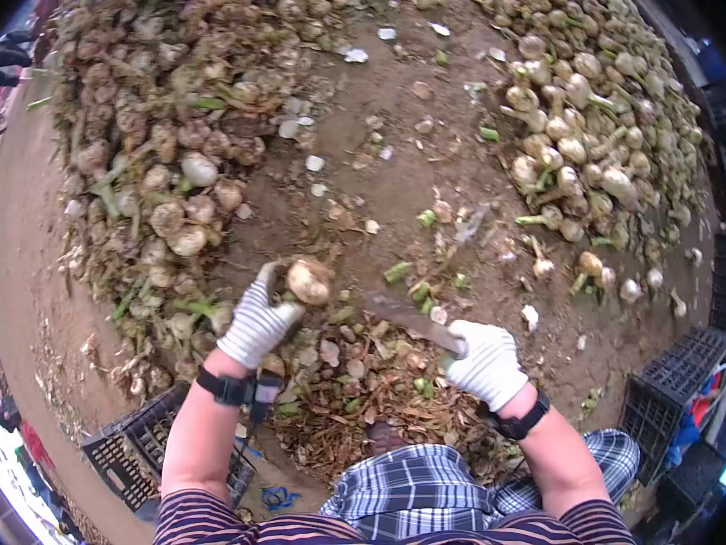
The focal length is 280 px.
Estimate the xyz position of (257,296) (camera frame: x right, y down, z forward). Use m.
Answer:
(-0.123, 0.028, 0.310)

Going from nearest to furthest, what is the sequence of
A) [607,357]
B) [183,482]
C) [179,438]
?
[183,482] < [179,438] < [607,357]

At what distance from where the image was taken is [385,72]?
42.8 centimetres

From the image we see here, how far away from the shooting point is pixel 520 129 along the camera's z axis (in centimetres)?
42.5

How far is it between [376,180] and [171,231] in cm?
33.1

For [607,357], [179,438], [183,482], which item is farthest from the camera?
[607,357]

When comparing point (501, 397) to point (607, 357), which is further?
point (607, 357)

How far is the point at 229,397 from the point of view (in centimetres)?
26.5

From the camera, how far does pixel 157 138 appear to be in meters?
0.282

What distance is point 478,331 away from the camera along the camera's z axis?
0.295 m

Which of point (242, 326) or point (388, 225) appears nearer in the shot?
point (242, 326)

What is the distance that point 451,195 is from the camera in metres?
0.447

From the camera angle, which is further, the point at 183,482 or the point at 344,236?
the point at 344,236

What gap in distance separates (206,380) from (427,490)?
0.837ft

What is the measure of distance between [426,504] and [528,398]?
176mm

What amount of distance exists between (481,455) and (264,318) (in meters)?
0.488

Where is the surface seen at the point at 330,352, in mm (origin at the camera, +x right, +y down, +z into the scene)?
(-56, 137, 467)

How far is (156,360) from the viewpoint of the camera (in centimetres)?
53.9

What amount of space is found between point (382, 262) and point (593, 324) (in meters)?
0.491

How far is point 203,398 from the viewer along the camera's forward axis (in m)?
0.249

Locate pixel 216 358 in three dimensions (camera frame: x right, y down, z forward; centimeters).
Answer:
(-16.5, 9.7, 27.6)

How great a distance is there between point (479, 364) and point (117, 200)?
557 millimetres

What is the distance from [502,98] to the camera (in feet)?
1.326
